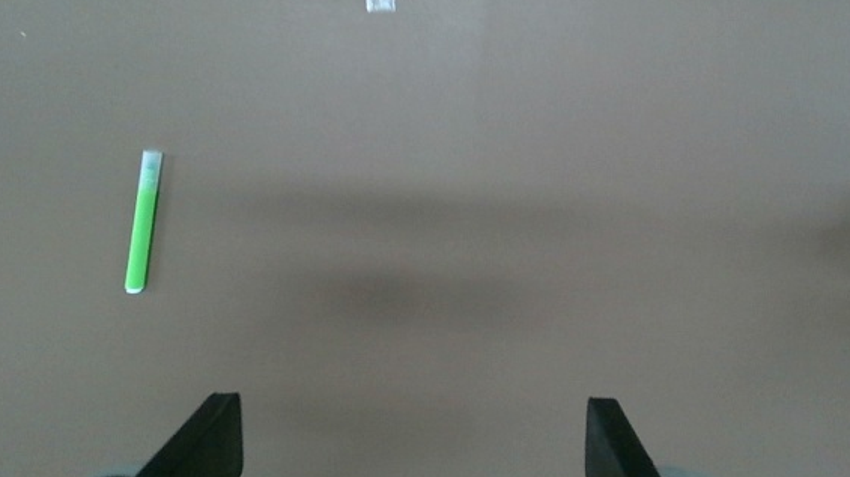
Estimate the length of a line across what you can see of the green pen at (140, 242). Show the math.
Physical size ≈ 13.5 cm
Edges: (134, 292), (152, 151)
Size in pixels = √((152 − 134)² + (292 − 151)²) = 142 px
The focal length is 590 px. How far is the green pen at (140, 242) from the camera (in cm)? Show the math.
Depth = focal length × physical size ÷ size in pixels = 590 × 13.5 ÷ 142 = 56.1 cm
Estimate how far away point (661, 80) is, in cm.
52.8
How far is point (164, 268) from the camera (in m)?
0.544
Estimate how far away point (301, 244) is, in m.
0.549
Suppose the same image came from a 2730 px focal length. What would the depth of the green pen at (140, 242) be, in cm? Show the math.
Depth = focal length × physical size ÷ size in pixels = 2730 × 13.5 ÷ 142 = 259.5 cm
